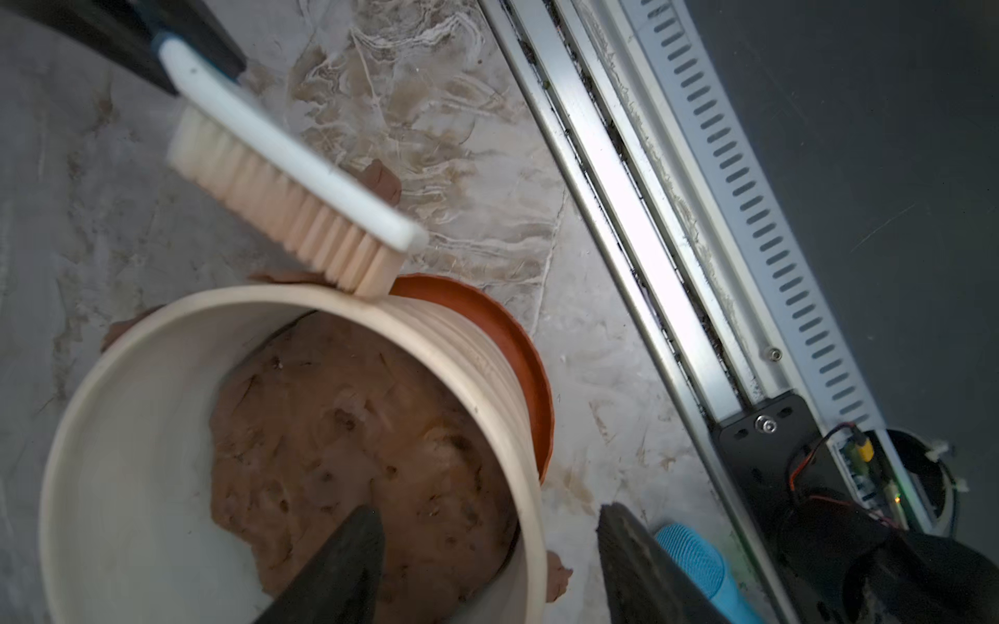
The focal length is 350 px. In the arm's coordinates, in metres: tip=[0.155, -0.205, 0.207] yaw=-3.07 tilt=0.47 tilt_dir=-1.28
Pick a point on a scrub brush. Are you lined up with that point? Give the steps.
Scrub brush: at (234, 152)
Spot straight below the gripper: (501, 482)
Gap right in the image ≈ -0.081 m
Gap up in the image ≈ 0.102 m
Image right, in the arm's axes = (cos(yaw), sin(yaw)) = (cos(-3.07), sin(-3.07)) = (-0.997, -0.072)
Image up, in the arm's axes = (-sin(yaw), cos(yaw)) = (0.072, -0.997)
Move = gap right · image right + gap up · image up = -0.081 · (-0.997, -0.072) + 0.102 · (0.072, -0.997) = (0.088, -0.096) m
New position = tip + move = (0.155, -0.205) + (0.088, -0.096) = (0.243, -0.301) m
Length of the move = √(0.088² + (-0.096)²) = 0.130 m
Lined up (within 0.02 m)? 0.130 ≥ 0.02, so no
